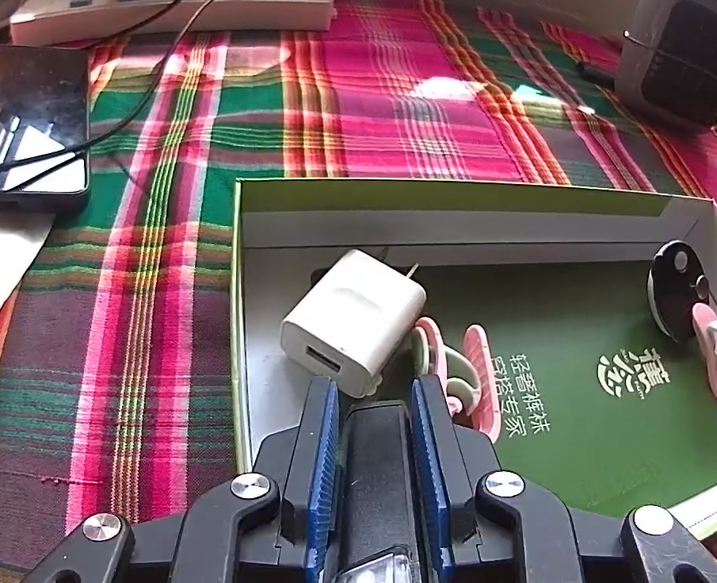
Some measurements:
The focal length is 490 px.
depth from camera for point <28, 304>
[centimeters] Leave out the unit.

15.5

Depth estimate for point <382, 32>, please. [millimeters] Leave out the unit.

340

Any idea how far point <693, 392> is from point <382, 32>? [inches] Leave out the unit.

12.7

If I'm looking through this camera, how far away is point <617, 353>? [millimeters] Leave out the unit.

182

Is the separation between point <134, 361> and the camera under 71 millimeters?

no

